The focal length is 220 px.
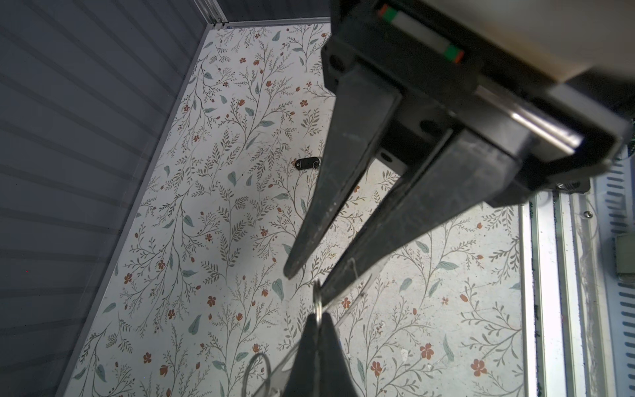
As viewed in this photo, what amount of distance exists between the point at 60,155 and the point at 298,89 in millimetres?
444

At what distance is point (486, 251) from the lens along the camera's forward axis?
0.329 meters

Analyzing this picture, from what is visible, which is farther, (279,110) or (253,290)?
(279,110)

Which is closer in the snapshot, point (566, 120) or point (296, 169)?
point (566, 120)

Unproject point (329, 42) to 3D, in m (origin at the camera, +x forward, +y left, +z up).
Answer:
(0.078, -0.004, 0.051)

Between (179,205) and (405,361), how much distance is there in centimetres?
48.3

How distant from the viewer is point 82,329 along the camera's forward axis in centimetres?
45.3

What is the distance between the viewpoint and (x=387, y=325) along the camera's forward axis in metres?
0.329

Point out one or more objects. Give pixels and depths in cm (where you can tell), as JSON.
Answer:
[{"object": "small silver keyring", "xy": [318, 301]}, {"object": "black tag", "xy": [306, 164], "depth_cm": 42.7}]

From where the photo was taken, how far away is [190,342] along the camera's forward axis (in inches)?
14.98

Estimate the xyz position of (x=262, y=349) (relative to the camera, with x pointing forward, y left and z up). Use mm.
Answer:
(355, 89, -224)

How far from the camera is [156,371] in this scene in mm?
378

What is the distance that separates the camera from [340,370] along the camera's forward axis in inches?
2.56

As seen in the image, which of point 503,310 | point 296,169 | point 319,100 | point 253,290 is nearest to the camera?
point 503,310

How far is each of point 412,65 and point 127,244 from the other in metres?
0.594

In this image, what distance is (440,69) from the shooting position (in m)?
0.069

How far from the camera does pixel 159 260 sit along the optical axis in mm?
437

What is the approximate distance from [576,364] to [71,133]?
828 millimetres
